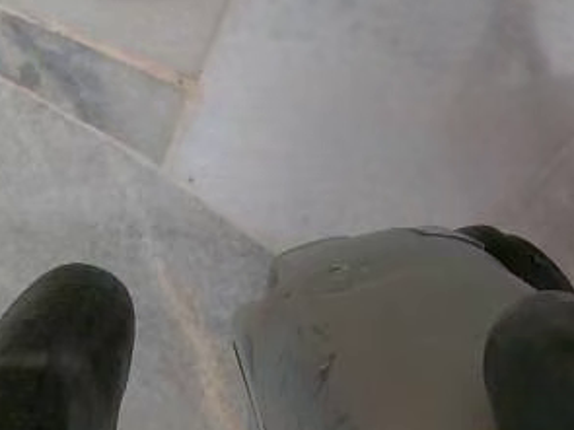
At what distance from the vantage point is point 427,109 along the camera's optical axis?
52.3cm

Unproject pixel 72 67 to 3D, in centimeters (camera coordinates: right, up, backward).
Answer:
(-14.0, 9.5, -51.5)

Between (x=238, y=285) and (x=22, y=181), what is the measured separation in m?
0.153

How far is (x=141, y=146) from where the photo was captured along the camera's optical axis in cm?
50.8

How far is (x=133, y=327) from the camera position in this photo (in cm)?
9.8

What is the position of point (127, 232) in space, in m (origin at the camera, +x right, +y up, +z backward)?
(-0.102, -0.011, -0.497)

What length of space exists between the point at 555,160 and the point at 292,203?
0.174 m

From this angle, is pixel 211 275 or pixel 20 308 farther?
pixel 211 275

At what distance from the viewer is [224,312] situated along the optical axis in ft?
1.611

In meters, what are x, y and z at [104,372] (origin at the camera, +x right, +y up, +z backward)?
(-0.020, -0.017, -0.082)

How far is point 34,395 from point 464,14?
1.688ft

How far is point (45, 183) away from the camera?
500mm

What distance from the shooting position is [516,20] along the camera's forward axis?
542mm

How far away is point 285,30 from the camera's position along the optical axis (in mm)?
528

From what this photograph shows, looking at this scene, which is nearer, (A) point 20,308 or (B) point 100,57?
(A) point 20,308

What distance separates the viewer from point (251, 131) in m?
0.513

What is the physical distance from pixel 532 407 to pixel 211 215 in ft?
1.388

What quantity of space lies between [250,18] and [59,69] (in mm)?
129

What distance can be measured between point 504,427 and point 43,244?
1.436 ft

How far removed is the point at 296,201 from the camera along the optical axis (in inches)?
19.91
